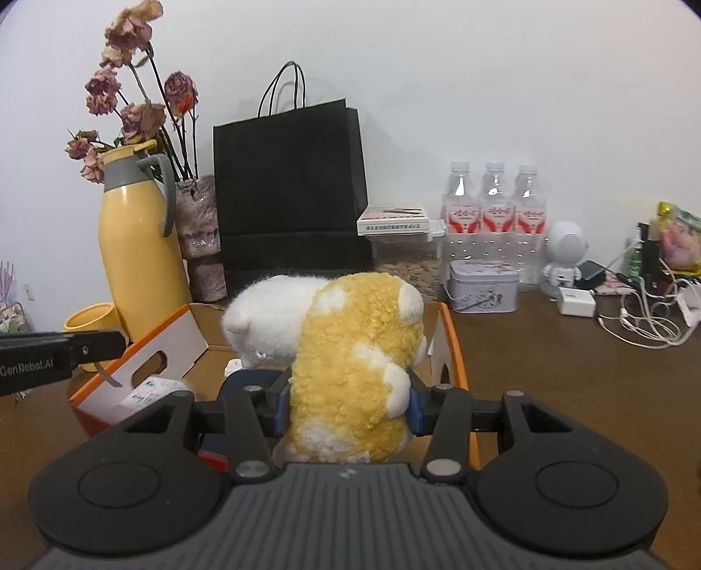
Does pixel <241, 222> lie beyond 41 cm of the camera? yep
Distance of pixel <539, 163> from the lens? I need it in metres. 0.486 m
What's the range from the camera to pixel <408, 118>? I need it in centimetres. 51.1 cm
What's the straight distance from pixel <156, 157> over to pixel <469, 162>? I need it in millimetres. 509 mm
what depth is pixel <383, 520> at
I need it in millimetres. 43 mm
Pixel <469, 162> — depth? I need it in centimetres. 51.8 cm
